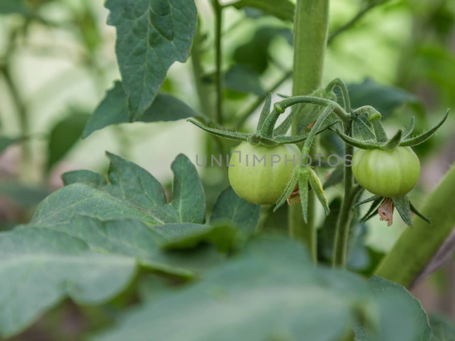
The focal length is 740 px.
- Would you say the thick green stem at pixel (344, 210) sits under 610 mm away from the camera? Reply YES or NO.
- YES
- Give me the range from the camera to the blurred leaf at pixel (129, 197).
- Depth: 10.6 in.
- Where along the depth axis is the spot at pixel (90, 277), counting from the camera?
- The spot at pixel (90, 277) sits about 8.1 in away.
